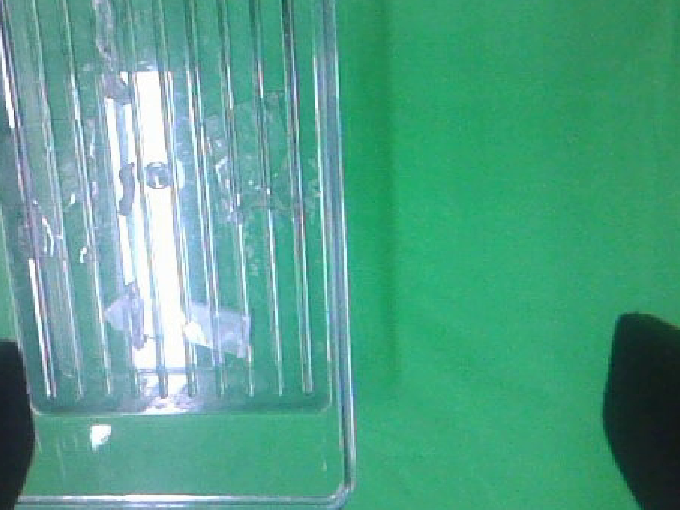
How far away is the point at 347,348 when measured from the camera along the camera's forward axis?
0.284 meters

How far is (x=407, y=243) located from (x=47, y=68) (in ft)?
0.471

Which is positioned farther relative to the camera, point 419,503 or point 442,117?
point 419,503

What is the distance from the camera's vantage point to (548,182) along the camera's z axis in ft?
0.875

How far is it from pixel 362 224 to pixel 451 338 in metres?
0.055

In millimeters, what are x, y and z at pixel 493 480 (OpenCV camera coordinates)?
(59, 87, 305)

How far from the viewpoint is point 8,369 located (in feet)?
0.368

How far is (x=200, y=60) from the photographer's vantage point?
25.8 cm

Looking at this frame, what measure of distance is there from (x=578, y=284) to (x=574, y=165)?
44mm

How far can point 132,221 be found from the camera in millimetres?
266

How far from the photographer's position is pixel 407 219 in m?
0.272

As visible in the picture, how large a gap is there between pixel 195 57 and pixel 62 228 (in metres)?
0.079

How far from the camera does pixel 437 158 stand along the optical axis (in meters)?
0.265

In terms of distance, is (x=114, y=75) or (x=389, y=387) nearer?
(x=114, y=75)

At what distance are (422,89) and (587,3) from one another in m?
0.060

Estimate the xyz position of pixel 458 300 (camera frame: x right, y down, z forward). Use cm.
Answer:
(4.4, 1.7, 28.2)

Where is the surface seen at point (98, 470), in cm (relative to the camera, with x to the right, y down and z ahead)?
(-9.7, 8.6, 30.8)

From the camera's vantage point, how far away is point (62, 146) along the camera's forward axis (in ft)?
0.860

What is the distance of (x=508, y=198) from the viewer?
0.882 ft

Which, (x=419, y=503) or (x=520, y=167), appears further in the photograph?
(x=419, y=503)

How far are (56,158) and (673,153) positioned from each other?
21.5cm
